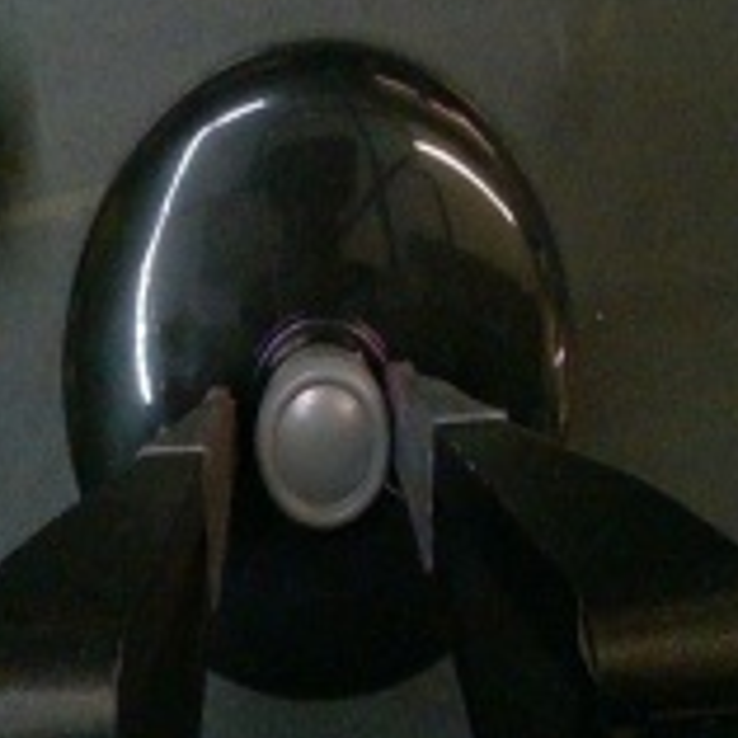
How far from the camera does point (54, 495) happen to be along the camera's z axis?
0.171 m

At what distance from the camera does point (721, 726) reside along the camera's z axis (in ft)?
0.252

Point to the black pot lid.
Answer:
(336,326)

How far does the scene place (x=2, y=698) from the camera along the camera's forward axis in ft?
0.224

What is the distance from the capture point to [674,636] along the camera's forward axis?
0.249 ft

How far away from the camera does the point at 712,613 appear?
7.7 cm

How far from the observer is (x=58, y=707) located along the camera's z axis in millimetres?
69
